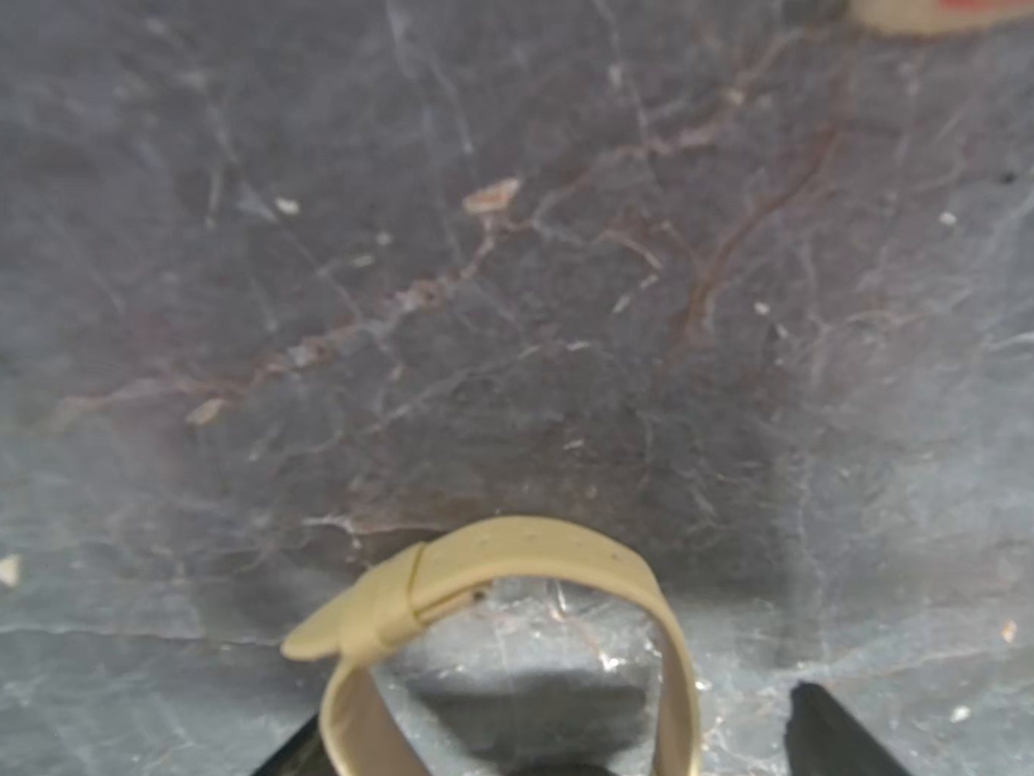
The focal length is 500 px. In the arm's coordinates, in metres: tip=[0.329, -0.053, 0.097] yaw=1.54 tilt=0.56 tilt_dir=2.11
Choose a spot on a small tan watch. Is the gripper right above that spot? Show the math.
Small tan watch: at (434, 578)
Where the gripper would land: (531, 661)
Offset right in the image ≈ -0.024 m
Offset up in the image ≈ 0.033 m
Image right, in the arm's axes = (cos(yaw), sin(yaw)) = (cos(1.54), sin(1.54)) = (0.031, 1.000)
Image up, in the arm's axes = (-sin(yaw), cos(yaw)) = (-1.000, 0.031)
Move = offset right × image right + offset up × image up = -0.024 × (0.031, 1.000) + 0.033 × (-1.000, 0.031) = (-0.034, -0.023) m
Goal = tip + move = (0.329, -0.053) + (-0.034, -0.023) = (0.295, -0.076) m
Length of the move = √((-0.034)² + (-0.023)²) = 0.041 m
Lined up (within 0.02 m)? 0.041 ≥ 0.02, so no
